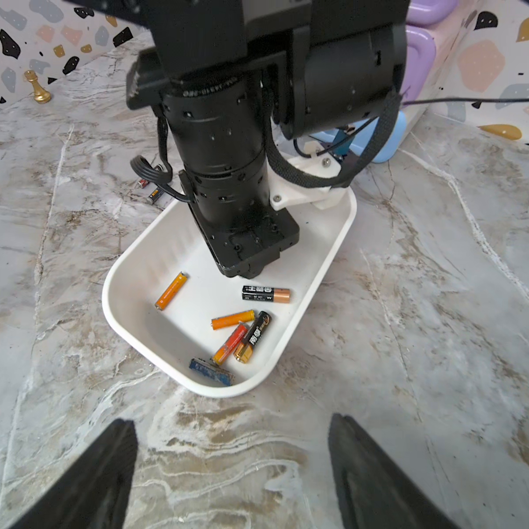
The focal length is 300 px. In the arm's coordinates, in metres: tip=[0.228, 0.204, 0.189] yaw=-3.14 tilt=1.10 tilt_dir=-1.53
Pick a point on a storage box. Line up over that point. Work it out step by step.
Storage box: at (133, 273)
Spot straight below the gripper: (251, 471)
Offset right in the image ≈ -0.110 m
Offset up in the image ≈ 0.146 m
Image right, in the arm's axes = (cos(yaw), sin(yaw)) = (cos(-3.14), sin(-3.14)) = (-1.000, -0.002)
Image up, in the arm's axes = (-sin(yaw), cos(yaw)) = (0.002, -1.000)
Move = offset right × image right + offset up × image up = -0.110 × (-1.000, -0.002) + 0.146 × (0.002, -1.000) = (0.110, -0.146) m
Target = tip + move = (0.228, 0.204) + (0.110, -0.146) = (0.338, 0.058) m
Distance to move = √(0.110² + (-0.146)²) = 0.183 m
Lined up before moving (within 0.02 m)? 0.183 ≥ 0.02, so no
